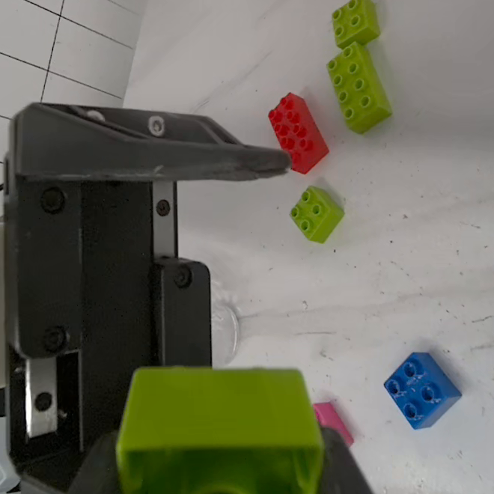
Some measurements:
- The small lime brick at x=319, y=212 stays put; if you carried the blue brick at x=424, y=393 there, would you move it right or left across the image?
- Left
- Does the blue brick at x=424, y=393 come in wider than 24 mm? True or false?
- True
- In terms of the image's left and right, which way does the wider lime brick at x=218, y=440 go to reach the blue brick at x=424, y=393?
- Right
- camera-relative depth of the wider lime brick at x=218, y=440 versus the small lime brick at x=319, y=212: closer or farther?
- Closer
